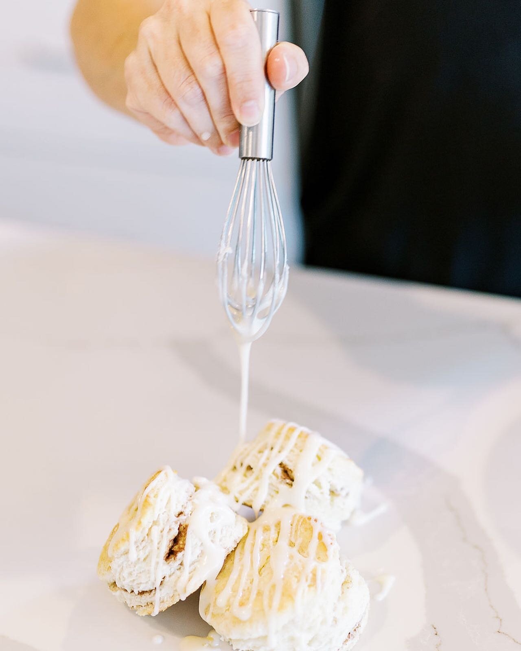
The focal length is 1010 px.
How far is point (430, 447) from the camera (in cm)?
65.3
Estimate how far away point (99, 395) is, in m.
0.698
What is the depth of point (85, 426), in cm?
66.6
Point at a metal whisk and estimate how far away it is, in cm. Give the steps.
Location: (254, 220)
Endpoints: (249, 340), (267, 9)
Size in the image = sqrt((267 - 249)^2 + (340 - 9)^2) = 331 px
Actual size ≈ 18.1 cm
Distance from the camera = focal length * actual size / size in the image = 1010 * 18.1 / 331 = 55.2 cm
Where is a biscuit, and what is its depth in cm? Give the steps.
Location: (168, 542)
Endpoints: (116, 596), (219, 490)
Size in the image = sqrt((219 - 116)^2 + (596 - 490)^2) = 148 px
Actual size ≈ 7.2 cm
Distance from the camera = focal length * actual size / size in the image = 1010 * 7.2 / 148 = 49.1 cm
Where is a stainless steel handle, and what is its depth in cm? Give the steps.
Location: (265, 127)
Endpoints: (257, 158), (269, 9)
Size in the image = sqrt((269 - 257)^2 + (158 - 9)^2) = 149 px
Actual size ≈ 7.5 cm
Distance from the camera = focal length * actual size / size in the image = 1010 * 7.5 / 149 = 50.8 cm
